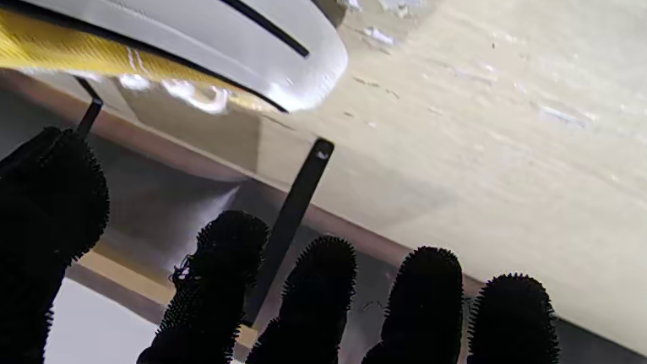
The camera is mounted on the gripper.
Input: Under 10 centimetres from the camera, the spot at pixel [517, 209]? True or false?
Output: false
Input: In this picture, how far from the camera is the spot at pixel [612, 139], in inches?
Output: 8.9 inches
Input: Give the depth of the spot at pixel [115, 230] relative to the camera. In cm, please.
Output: 53.9 centimetres
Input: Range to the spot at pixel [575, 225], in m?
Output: 0.333 metres
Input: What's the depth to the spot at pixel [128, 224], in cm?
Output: 54.4 centimetres
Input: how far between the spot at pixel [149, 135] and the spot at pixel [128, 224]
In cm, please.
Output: 11.6 centimetres
